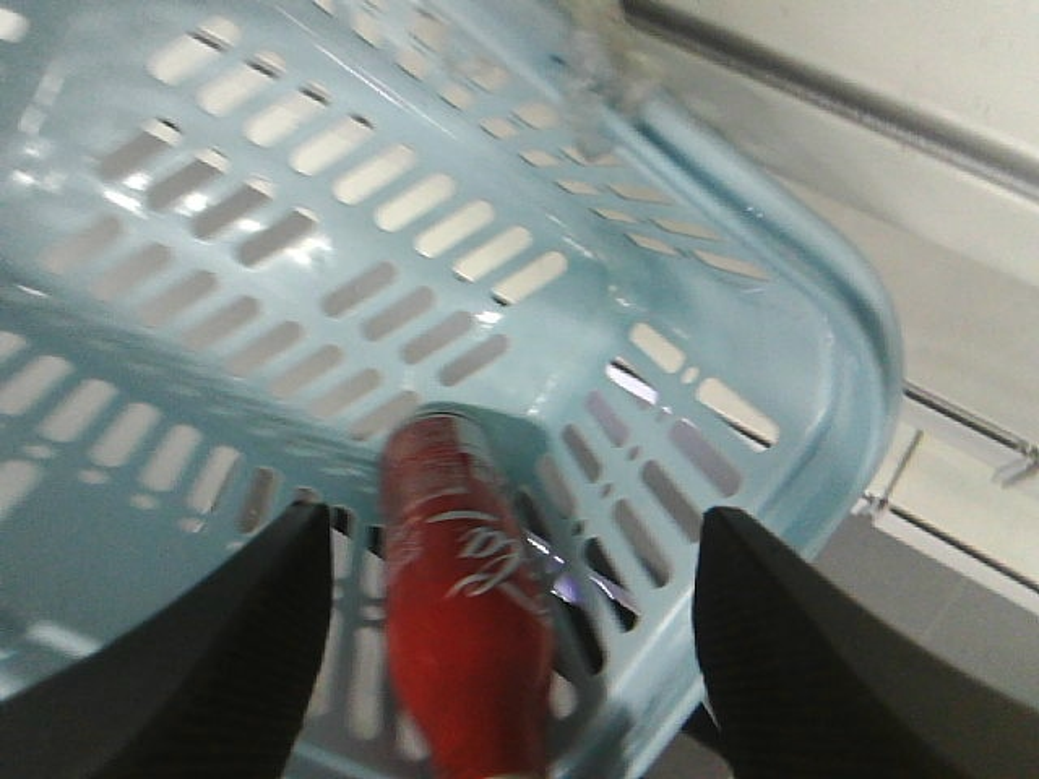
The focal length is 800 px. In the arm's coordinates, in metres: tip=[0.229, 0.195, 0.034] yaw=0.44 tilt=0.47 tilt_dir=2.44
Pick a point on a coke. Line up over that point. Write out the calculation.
Coke: at (466, 612)
Where the gripper would land: (608, 470)
Error right in the image ≈ -0.032 m
Error up in the image ≈ -0.033 m
Image right, in the arm's axes = (cos(yaw), sin(yaw)) = (cos(0.44), sin(0.44)) = (0.905, 0.426)
Image up, in the arm's axes = (-sin(yaw), cos(yaw)) = (-0.426, 0.905)
Move = error right × image right + error up × image up = -0.032 × (0.905, 0.426) + (-0.033) × (-0.426, 0.905) = (-0.015, -0.043) m
Target = tip + move = (0.229, 0.195) + (-0.015, -0.043) = (0.214, 0.152) m
Length of the move = √((-0.015)² + (-0.043)²) = 0.046 m
Lined up before the move (within 0.02 m)? 0.046 ≥ 0.02, so no
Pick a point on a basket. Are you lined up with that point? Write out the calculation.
Basket: at (297, 223)
Where the gripper would land: (608, 470)
Error right in the image ≈ -0.132 m
Error up in the image ≈ 0.098 m
Image right, in the arm's axes = (cos(yaw), sin(yaw)) = (cos(0.44), sin(0.44)) = (0.905, 0.426)
Image up, in the arm's axes = (-sin(yaw), cos(yaw)) = (-0.426, 0.905)
Move = error right × image right + error up × image up = -0.132 × (0.905, 0.426) + 0.098 × (-0.426, 0.905) = (-0.161, 0.032) m
Target = tip + move = (0.229, 0.195) + (-0.161, 0.032) = (0.068, 0.227) m
Length of the move = √((-0.161)² + 0.032²) = 0.164 m
Lined up (within 0.02 m)? 0.164 ≥ 0.02, so no
